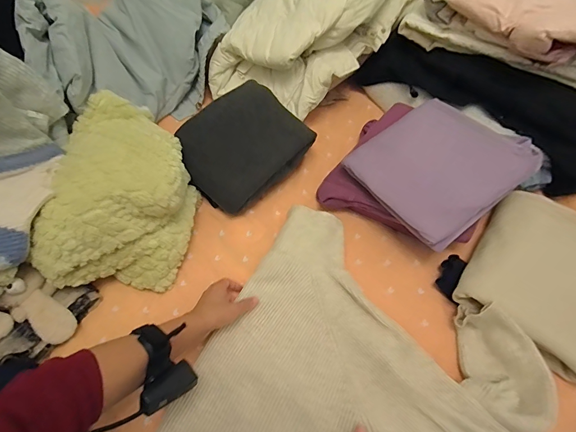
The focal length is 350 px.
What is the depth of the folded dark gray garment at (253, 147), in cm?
68.6
